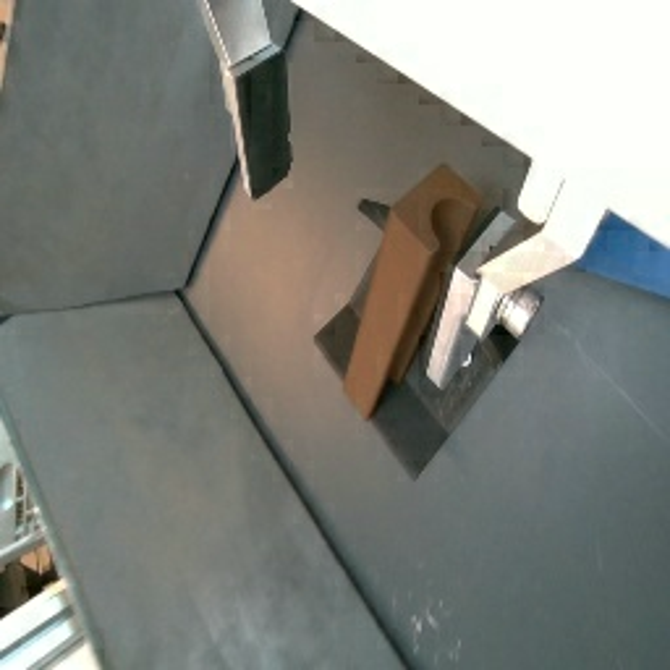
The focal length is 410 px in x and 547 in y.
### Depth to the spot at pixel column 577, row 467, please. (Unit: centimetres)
28.6 centimeters.

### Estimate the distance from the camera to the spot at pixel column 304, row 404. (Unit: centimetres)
40.7 centimeters.

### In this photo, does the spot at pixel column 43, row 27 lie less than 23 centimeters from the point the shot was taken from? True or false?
False.

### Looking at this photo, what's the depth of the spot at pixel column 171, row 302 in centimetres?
48.4 centimeters.

